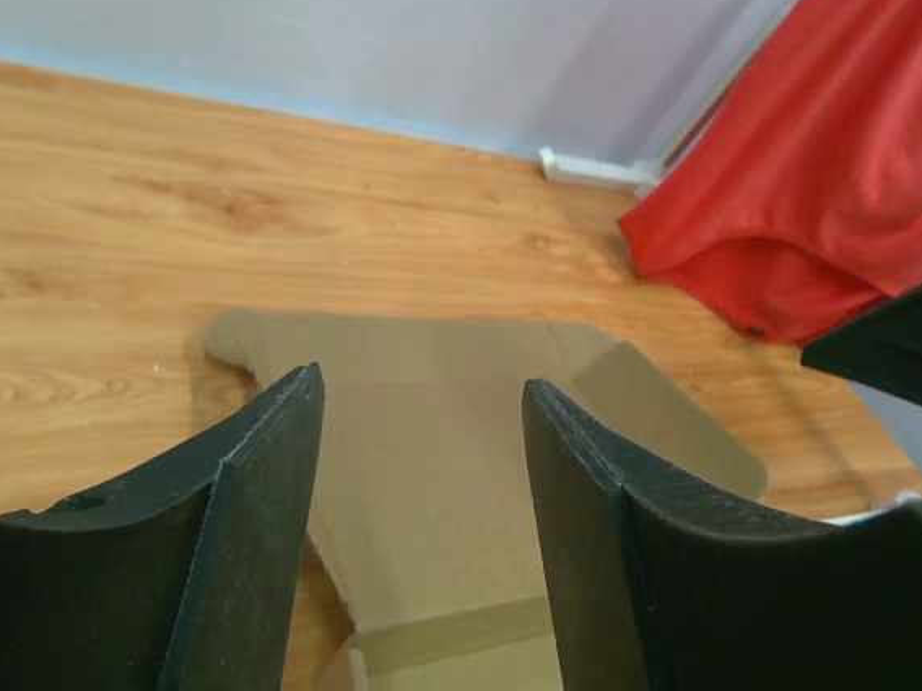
Please say distance from gripper finger tip until the cardboard at pixel (421, 527). No need to be exact. Answer: 27 cm
